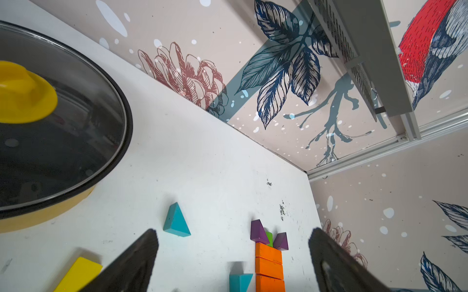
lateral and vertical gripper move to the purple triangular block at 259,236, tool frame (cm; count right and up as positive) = [6, -28]
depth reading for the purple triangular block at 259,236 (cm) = 39
